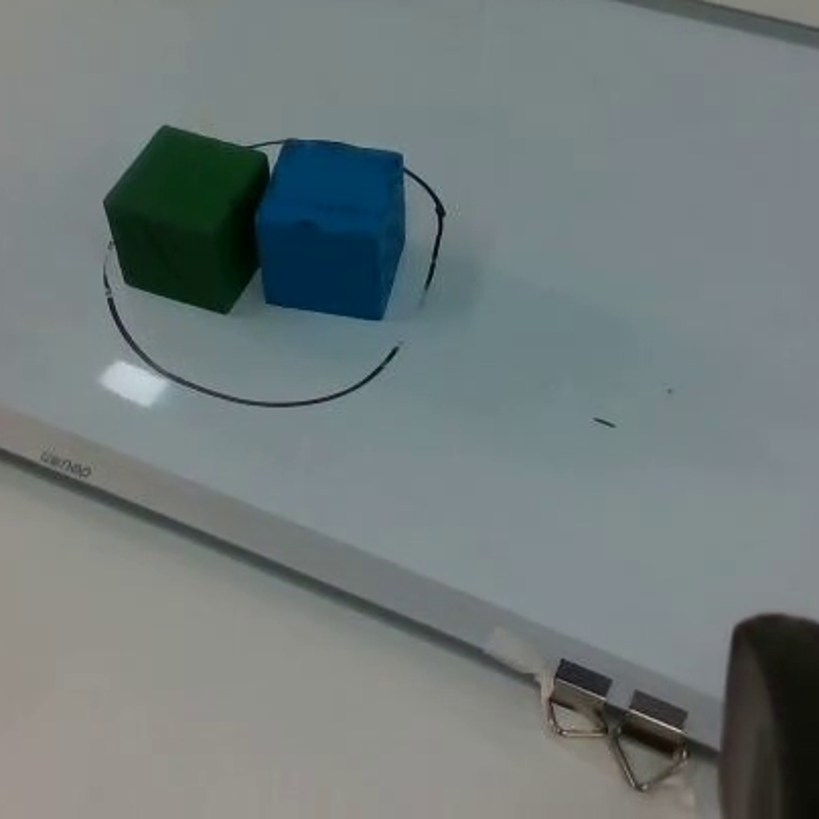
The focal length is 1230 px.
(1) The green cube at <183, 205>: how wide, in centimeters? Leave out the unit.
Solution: 6.0
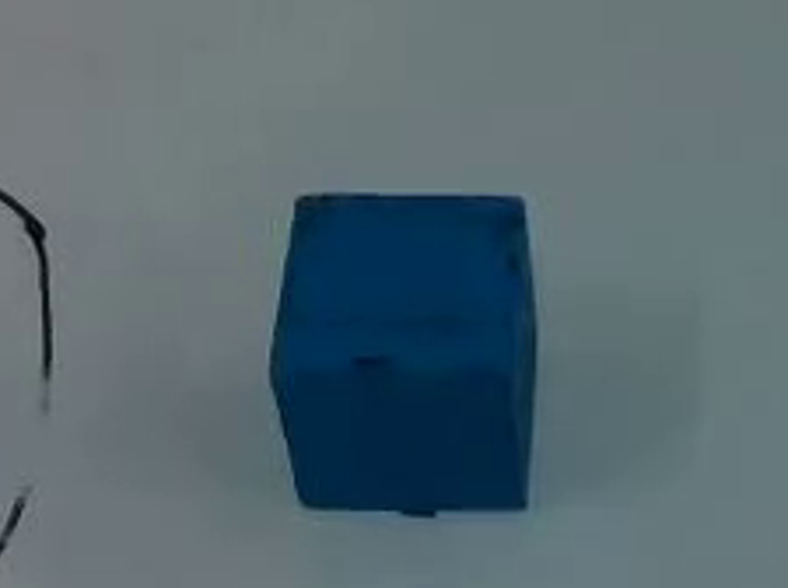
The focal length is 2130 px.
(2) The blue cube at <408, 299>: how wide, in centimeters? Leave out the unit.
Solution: 5.3
